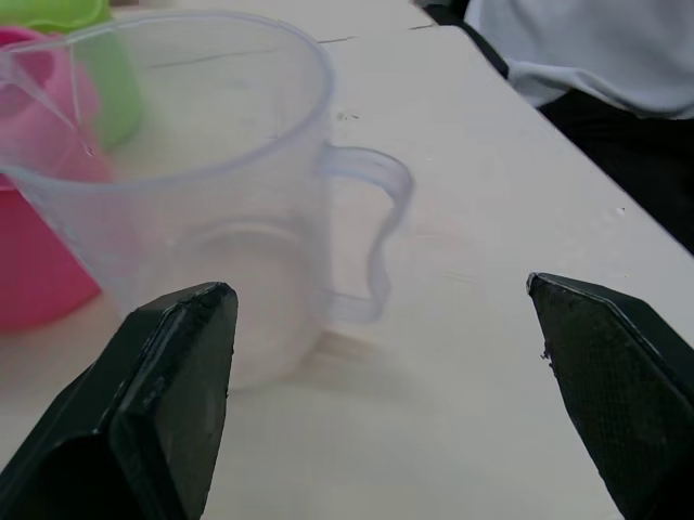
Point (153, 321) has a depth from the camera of 6.7 cm.
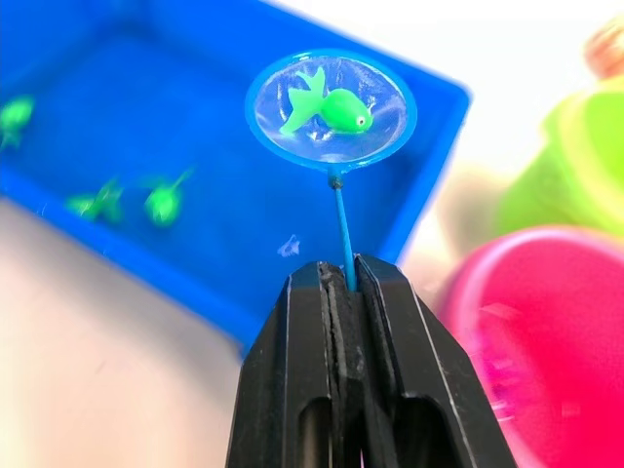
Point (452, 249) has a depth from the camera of 25.5 cm.
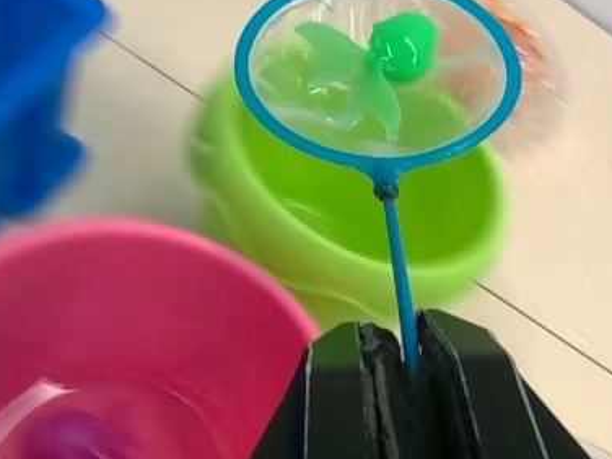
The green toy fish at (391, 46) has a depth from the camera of 17.8 cm.
